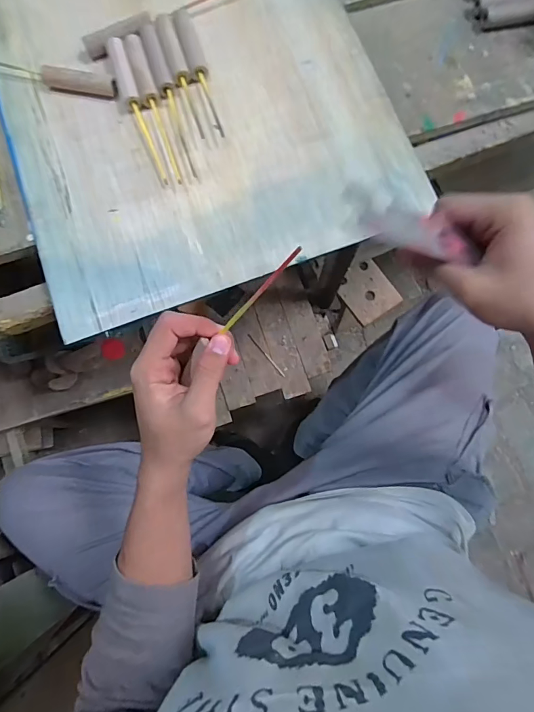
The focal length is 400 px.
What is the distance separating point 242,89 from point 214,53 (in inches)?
2.19

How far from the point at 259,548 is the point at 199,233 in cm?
34.3

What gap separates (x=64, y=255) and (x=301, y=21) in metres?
0.37

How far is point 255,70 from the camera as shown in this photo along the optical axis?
1.445 feet

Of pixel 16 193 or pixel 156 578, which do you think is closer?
pixel 156 578

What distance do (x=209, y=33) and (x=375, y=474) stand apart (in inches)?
21.85

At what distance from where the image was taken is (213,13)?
1.479ft

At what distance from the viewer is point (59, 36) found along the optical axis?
1.499 feet

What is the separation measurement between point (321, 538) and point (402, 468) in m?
0.15

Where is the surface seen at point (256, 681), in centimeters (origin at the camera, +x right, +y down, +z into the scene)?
(-0.6, 18.2, 22.4)

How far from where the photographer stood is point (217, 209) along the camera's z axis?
0.41 meters

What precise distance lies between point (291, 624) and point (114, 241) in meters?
0.38

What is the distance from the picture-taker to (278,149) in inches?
16.62

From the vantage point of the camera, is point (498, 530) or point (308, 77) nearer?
point (308, 77)

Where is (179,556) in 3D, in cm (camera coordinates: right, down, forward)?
(-7.2, 16.4, 32.6)

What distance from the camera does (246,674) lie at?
0.23m

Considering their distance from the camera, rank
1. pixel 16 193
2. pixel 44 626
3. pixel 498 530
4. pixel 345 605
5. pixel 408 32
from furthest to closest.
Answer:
pixel 498 530 → pixel 44 626 → pixel 408 32 → pixel 16 193 → pixel 345 605

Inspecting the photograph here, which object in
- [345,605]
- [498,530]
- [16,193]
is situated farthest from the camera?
[498,530]

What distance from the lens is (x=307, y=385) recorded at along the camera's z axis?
72.8 centimetres

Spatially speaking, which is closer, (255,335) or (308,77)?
(308,77)

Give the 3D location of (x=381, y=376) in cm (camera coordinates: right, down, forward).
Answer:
(16.6, 2.9, 57.9)

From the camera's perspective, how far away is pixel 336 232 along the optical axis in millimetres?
400

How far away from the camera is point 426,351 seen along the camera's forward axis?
0.54 metres
